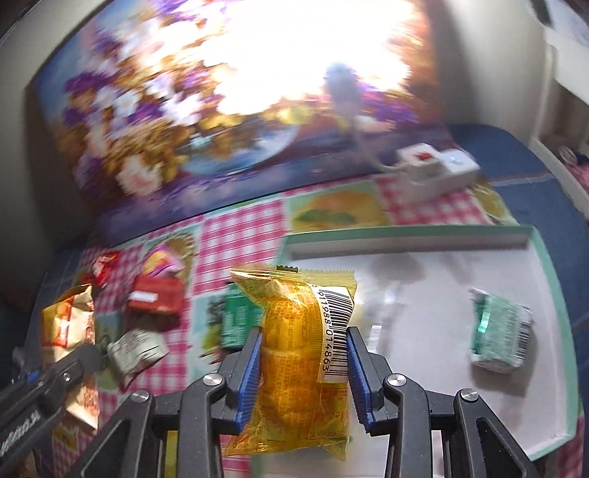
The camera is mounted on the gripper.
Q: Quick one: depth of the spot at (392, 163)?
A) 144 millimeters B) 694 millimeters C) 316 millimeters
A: C
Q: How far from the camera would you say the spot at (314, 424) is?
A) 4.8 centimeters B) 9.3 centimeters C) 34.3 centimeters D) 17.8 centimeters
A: B
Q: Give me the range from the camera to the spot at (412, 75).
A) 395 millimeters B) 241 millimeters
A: B
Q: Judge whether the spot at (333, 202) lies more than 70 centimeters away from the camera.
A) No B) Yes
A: A
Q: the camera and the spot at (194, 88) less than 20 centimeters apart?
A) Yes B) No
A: B
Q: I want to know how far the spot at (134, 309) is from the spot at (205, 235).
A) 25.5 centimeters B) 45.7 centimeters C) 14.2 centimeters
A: C
